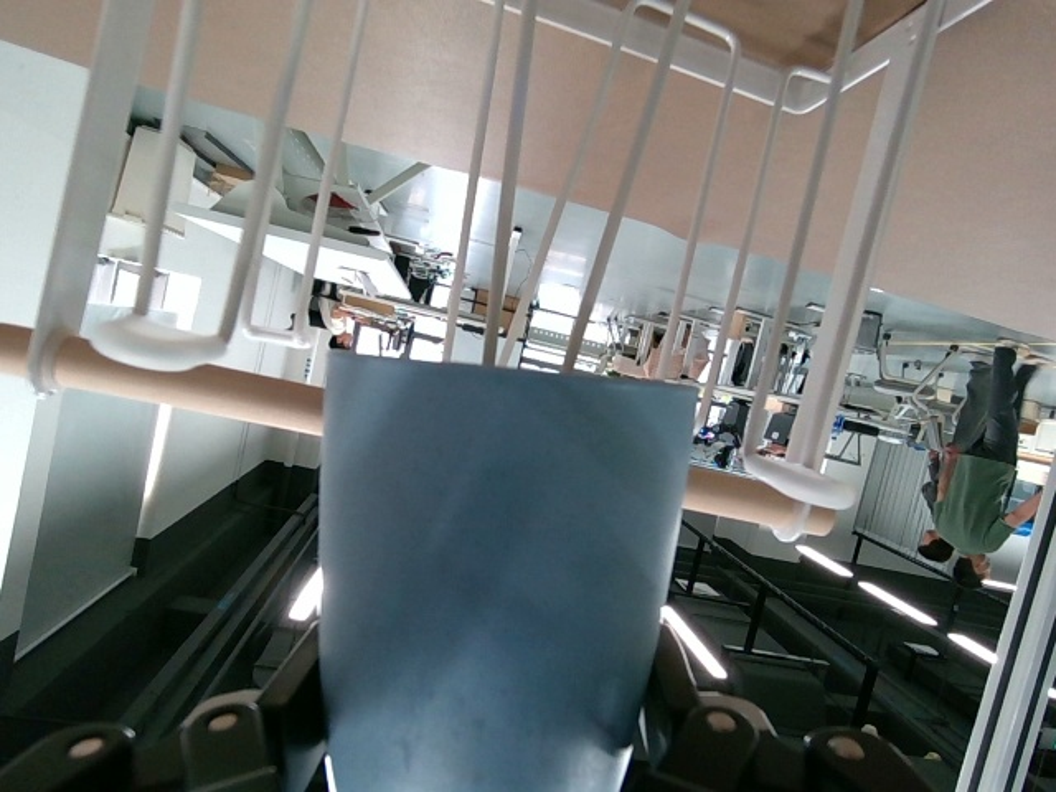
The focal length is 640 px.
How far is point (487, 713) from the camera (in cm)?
10.9
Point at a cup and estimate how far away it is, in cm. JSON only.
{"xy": [495, 578], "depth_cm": 10.6}
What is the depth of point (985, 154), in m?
0.300
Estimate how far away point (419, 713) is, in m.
0.111
